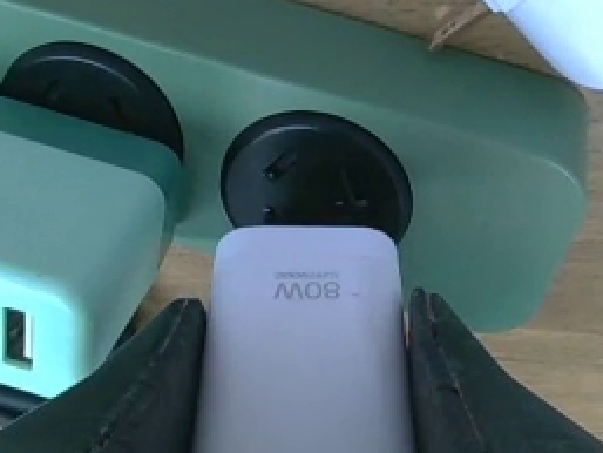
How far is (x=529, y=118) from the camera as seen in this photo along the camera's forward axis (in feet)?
0.552

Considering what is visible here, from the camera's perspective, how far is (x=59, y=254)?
0.473ft

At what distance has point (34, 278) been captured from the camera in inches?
5.52

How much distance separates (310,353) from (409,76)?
6.4cm

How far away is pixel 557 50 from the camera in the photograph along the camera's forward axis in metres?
0.162

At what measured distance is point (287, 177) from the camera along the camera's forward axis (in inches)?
6.81

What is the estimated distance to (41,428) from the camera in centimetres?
9.3

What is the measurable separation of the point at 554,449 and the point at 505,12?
9.7 cm

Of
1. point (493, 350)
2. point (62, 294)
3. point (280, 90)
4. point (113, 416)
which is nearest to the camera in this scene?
point (113, 416)

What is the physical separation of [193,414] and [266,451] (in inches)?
0.51

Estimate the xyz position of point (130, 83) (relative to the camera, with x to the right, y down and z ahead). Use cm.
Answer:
(-3.1, -2.6, 16.8)

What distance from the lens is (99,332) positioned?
0.480 ft

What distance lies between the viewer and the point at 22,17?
0.167 m

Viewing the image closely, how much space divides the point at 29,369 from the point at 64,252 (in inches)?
0.81

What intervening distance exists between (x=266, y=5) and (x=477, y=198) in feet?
0.182

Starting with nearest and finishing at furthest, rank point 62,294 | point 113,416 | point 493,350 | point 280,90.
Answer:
1. point 113,416
2. point 62,294
3. point 280,90
4. point 493,350

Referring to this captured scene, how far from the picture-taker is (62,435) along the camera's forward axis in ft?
0.300

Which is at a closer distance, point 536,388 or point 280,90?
point 280,90

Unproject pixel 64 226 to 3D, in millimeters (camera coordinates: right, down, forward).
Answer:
(-38, 0, 149)

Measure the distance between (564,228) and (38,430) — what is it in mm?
108

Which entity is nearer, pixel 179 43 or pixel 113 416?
pixel 113 416

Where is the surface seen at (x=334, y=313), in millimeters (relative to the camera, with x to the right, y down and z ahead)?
(5, 13, 137)

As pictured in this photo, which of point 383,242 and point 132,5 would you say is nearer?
point 383,242
